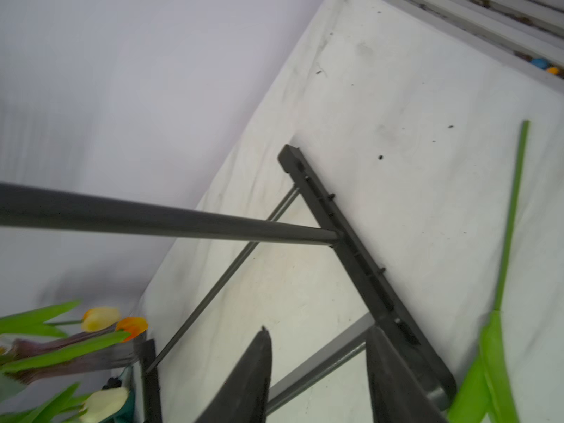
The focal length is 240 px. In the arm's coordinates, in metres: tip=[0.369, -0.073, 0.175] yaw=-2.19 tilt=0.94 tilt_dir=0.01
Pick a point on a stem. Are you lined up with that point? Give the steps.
Stem: pixel (526, 122)
Going straight down, the gripper lands at: (429, 302)
Offset right in the picture ≈ 0.089 m
Offset up in the picture ≈ 0.137 m
Picture right, in the arm's axes = (cos(yaw), sin(yaw)) = (cos(-2.19), sin(-2.19)) = (-0.580, -0.814)
Picture up, in the arm's axes = (-sin(yaw), cos(yaw)) = (0.814, -0.580)
Move = offset right × picture right + offset up × picture up = 0.089 × (-0.580, -0.814) + 0.137 × (0.814, -0.580) = (0.060, -0.152) m
Goal = tip + move = (0.369, -0.073) + (0.060, -0.152) = (0.429, -0.225) m
Length of the move = √(0.060² + (-0.152)²) = 0.163 m
Lined up (within 0.02 m)? 0.163 ≥ 0.02, so no
